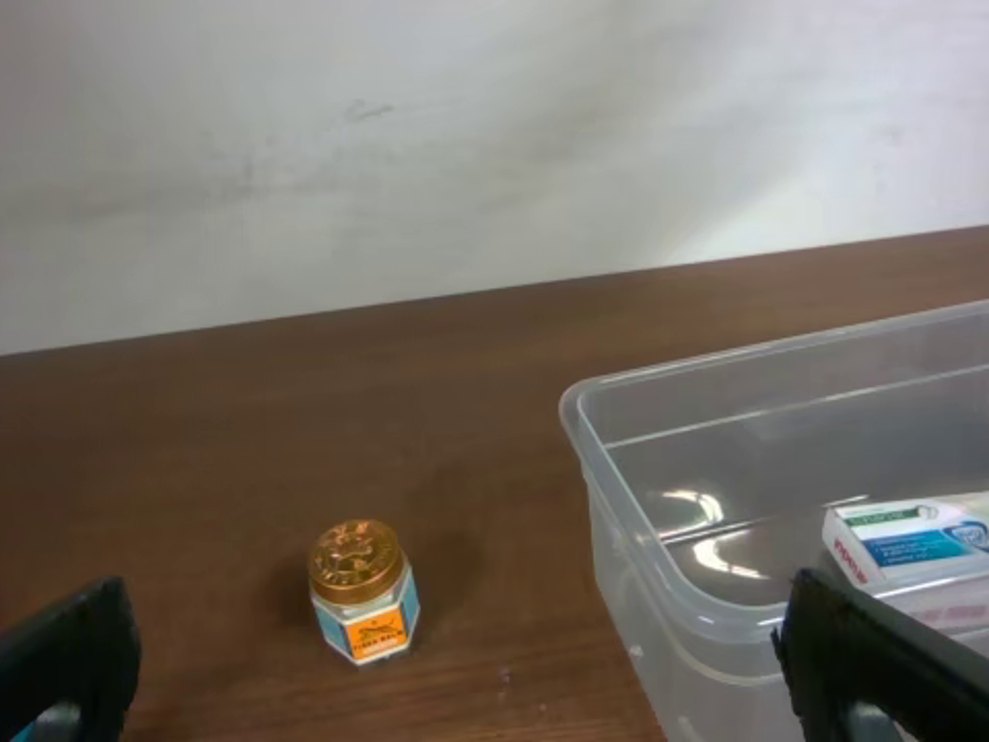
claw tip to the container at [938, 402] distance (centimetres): 31.7
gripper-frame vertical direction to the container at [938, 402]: down
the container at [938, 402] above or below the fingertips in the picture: above
